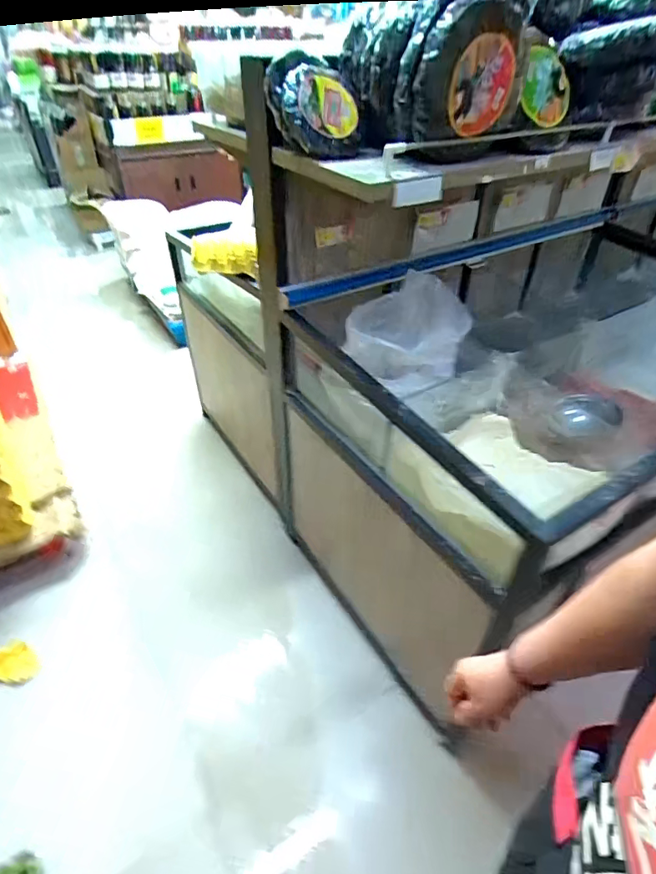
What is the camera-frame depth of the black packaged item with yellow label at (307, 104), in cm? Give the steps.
Opposite edges: (313, 55), (313, 157)
Actual size parallel to the image plane ≈ 17.0 cm
Apparent size = 157 − 55 = 102 px
Focal length ≈ 490 px
Distance from the camera = focal length × actual size ÷ apparent size = 490 × 17.0 ÷ 102 = 81.7 cm
